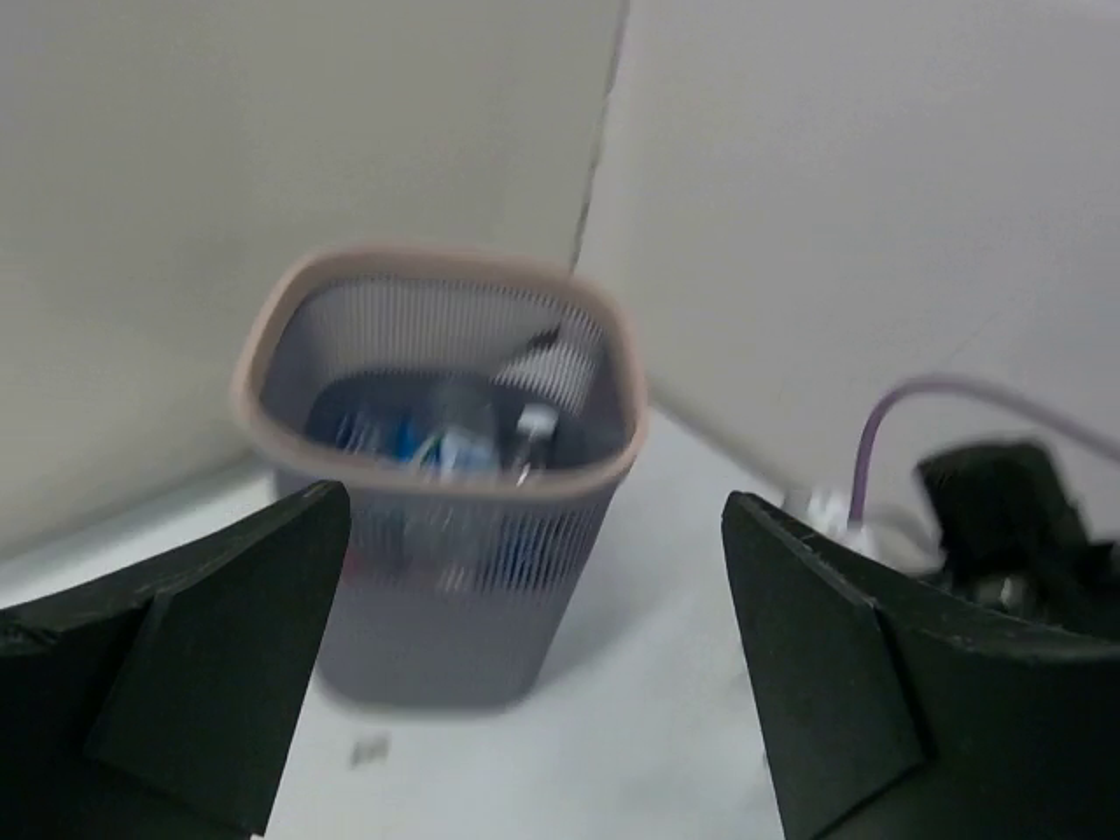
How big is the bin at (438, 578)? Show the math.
True size ≈ 34.3 cm
Edges: (429, 707), (443, 252)
Size in the image = √((443 - 429)² + (707 - 252)²) = 455 px
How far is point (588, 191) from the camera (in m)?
0.904
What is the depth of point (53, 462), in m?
0.590
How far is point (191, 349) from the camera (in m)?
0.625
